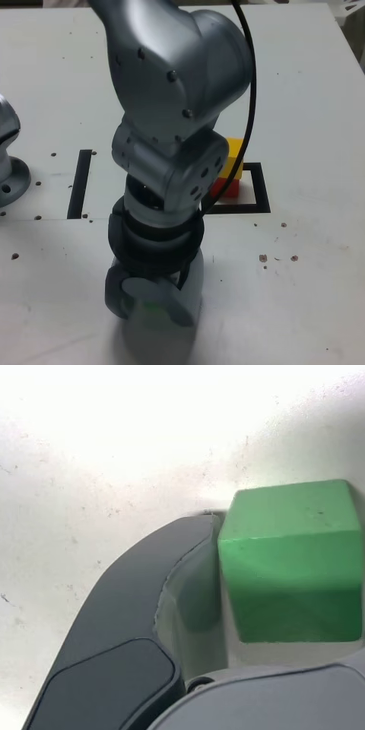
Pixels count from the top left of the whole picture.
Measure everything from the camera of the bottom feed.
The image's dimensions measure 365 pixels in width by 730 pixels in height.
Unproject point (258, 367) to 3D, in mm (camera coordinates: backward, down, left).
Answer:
(-117, -57, -24)

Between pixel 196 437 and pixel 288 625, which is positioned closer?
pixel 288 625

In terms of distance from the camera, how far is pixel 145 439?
0.140 m

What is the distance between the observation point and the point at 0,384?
14.5 centimetres

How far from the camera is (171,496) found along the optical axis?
0.148 metres

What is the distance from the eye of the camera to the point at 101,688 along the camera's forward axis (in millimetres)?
68

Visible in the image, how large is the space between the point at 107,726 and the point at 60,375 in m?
0.122

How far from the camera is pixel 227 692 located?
0.059 metres

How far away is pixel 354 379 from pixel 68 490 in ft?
0.378

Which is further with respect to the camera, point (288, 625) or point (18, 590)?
point (18, 590)

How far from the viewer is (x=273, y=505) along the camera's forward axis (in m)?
0.117

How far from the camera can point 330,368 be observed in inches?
4.38

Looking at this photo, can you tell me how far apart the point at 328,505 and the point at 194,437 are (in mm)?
53

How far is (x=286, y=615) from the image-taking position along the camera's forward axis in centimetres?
10.8

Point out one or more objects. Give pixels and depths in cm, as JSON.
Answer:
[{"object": "green cube", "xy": [293, 564], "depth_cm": 10.1}]

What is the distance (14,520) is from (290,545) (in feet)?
0.431

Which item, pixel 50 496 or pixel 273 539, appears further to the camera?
pixel 50 496

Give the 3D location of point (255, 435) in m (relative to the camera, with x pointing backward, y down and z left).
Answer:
(-0.128, -0.039, -0.025)
